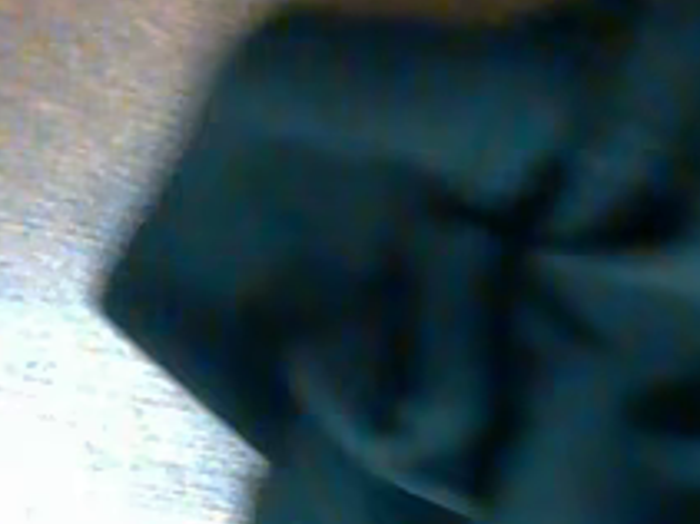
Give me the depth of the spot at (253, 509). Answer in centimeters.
27.8 cm

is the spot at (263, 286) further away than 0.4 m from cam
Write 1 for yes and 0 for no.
0

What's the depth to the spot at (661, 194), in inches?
8.1 in

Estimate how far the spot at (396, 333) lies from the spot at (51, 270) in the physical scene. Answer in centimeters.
8.5 cm

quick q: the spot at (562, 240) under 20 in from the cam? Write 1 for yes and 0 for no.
1

